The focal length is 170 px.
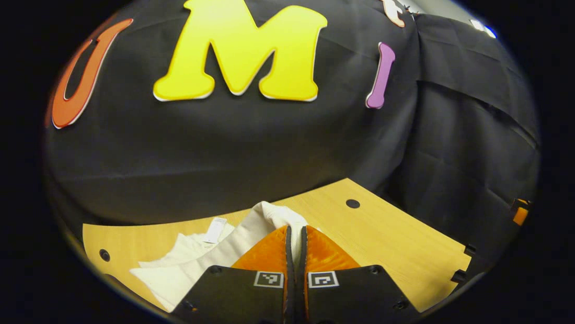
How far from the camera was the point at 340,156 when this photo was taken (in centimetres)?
56.5

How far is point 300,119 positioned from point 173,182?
0.35m

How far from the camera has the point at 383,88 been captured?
0.45 m

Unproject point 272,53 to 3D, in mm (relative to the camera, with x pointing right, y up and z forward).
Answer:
(-37, 253, 278)

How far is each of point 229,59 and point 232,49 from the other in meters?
0.02

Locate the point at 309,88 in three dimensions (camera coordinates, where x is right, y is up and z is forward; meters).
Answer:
(0.051, 0.200, 0.361)

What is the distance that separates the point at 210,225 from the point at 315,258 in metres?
0.38

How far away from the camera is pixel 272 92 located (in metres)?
0.33

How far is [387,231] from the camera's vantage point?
39.6cm

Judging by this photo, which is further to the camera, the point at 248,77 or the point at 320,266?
the point at 248,77

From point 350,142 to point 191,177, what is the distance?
50.0cm

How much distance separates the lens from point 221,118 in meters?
0.31

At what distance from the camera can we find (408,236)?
364 mm

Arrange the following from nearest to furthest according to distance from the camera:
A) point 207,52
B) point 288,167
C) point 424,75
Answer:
point 207,52 < point 288,167 < point 424,75

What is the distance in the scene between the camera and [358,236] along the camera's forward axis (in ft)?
1.26

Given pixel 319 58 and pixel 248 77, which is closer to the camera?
pixel 248 77

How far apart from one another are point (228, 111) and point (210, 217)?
32.4cm

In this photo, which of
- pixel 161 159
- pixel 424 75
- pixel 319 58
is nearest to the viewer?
pixel 161 159

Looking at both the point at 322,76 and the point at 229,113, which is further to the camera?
the point at 322,76

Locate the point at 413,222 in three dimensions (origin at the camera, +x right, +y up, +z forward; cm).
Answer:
(43.1, -24.6, 42.2)

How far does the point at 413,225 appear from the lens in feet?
1.34

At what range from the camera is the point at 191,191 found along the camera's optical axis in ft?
1.18

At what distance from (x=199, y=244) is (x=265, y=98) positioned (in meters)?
0.40
